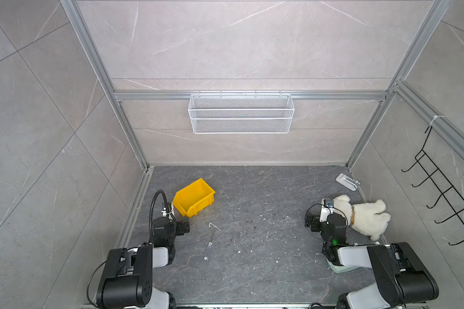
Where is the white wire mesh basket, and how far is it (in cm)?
(221, 116), 102.9 cm
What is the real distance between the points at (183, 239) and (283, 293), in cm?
46.6
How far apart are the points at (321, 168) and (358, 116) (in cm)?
32.5
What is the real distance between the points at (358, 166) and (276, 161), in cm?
46.5
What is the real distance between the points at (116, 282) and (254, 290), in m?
0.52
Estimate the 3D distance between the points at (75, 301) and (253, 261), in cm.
65.2
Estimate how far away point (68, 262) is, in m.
0.72
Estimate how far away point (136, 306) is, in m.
0.45
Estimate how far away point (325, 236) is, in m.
0.78
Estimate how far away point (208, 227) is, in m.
0.98
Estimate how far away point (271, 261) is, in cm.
88.2
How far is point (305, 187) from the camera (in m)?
1.14
